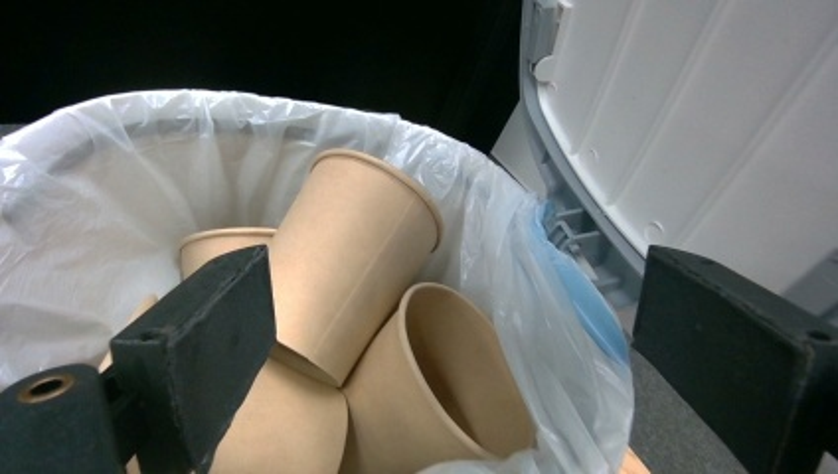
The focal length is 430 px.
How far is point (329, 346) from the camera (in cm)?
15.6
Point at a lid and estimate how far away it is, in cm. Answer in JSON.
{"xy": [678, 93], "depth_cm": 14.1}
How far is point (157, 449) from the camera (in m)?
0.061
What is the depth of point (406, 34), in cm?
137.8
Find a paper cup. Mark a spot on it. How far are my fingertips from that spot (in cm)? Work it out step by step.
Where the fingertips would meet: at (452, 261), depth ≈ 11.2 cm
Paper cup: at (358, 232), depth ≈ 16.9 cm
Forward = object depth − fingertip depth = 16.9 − 11.2 = 5.7 cm
Right of the fingertips ≈ -3.2 cm
Down from the fingertips ≈ -0.8 cm
Total distance = √(forward² + right² + down²) = √(5.7² + (-3.2)² + (-0.8)²) = 6.6 cm
